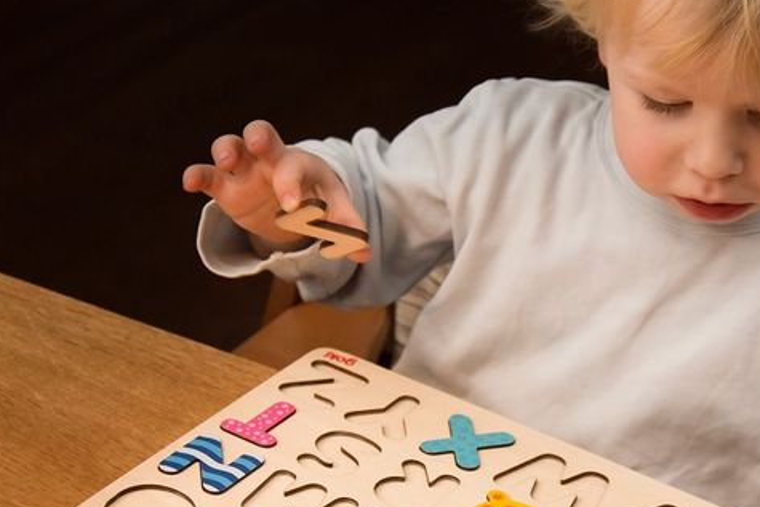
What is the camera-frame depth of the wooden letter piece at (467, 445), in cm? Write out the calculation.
Edges: (419, 447), (516, 439)
Physical size parallel to the image plane ~ 6.2 cm
Apparent size = sqrt((516 - 419)**2 + (447 - 439)**2) = 97 px
Focal length ~ 1700 px
Depth = focal length * physical size / apparent size = 1700 * 6.2 / 97 = 108.7 cm
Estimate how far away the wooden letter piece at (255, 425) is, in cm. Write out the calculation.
Edges: (223, 431), (296, 407)
Physical size parallel to the image plane ~ 4.9 cm
Apparent size = sqrt((296 - 223)**2 + (431 - 407)**2) = 77 px
Depth = focal length * physical size / apparent size = 1700 * 4.9 / 77 = 108.2 cm
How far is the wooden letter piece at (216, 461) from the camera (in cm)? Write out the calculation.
Edges: (157, 467), (263, 461)
Physical size parallel to the image plane ~ 6.5 cm
Apparent size = sqrt((263 - 157)**2 + (467 - 461)**2) = 106 px
Depth = focal length * physical size / apparent size = 1700 * 6.5 / 106 = 104.2 cm
